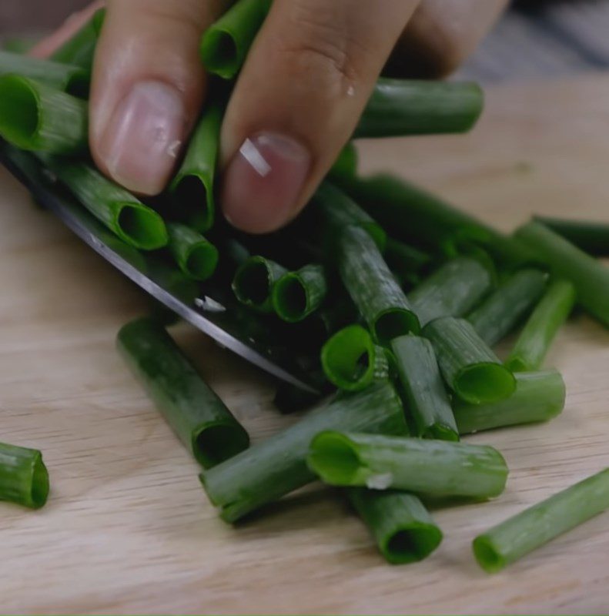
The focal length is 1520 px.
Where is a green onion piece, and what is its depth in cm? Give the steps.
Location: (292, 449)
Opposite edges: (211, 500), (396, 393)
Span in the image = √((396 - 211)² + (500 - 393)²) = 214 px
True span ≈ 2.6 cm
Distance from the camera = focal length · true span / span in the image = 1520 · 2.6 / 214 = 18.5 cm
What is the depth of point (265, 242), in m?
0.227
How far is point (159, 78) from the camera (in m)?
0.209
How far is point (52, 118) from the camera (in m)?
0.210
